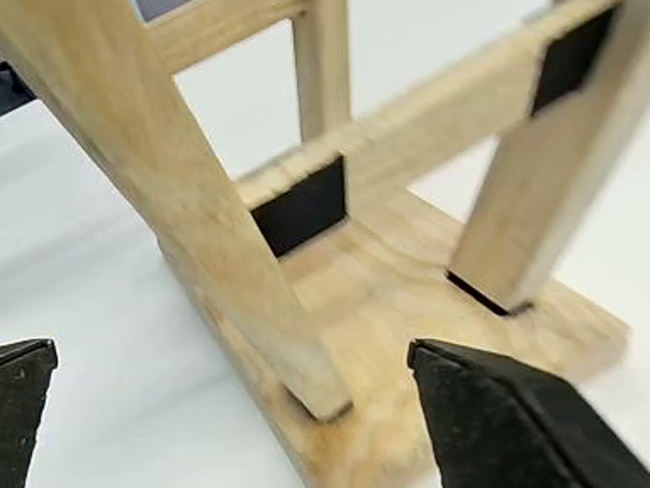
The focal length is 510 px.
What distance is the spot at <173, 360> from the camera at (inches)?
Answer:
11.3 inches
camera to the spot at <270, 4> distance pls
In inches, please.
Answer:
10.7 inches
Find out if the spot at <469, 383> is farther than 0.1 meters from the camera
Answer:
no
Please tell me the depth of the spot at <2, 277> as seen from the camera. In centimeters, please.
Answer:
39.5 centimeters
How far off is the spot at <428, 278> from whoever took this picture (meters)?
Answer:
0.274 meters
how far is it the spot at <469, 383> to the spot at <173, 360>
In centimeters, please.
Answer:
23.7 centimeters
